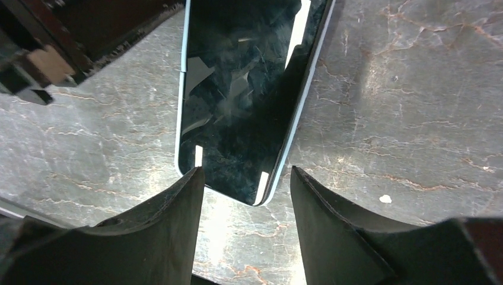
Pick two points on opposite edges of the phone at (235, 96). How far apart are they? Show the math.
Actual size ≈ 8.2 cm
Edges: (179, 92), (303, 103)
Apparent size = √((303 - 179)² + (103 - 92)²) = 124 px
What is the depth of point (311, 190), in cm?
10.6
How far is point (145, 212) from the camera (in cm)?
8.3
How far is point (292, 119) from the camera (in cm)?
15.7
